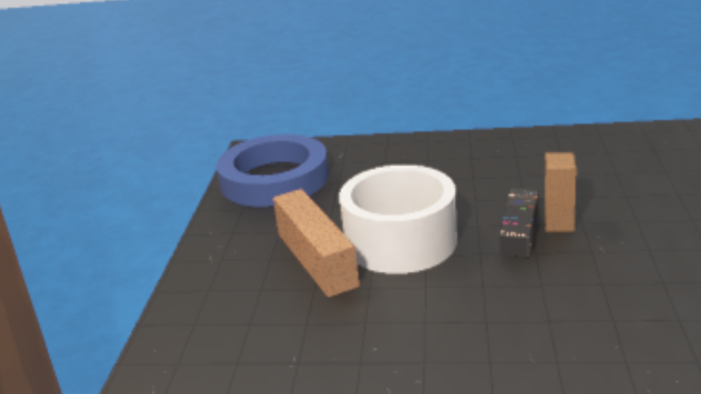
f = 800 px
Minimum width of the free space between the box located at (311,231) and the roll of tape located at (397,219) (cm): 1.2
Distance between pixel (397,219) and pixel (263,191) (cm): 17.5
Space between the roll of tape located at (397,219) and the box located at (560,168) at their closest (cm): 7.3
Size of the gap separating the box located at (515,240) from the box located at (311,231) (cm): 11.6
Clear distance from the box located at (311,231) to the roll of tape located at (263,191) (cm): 5.0
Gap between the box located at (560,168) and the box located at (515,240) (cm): 0.6
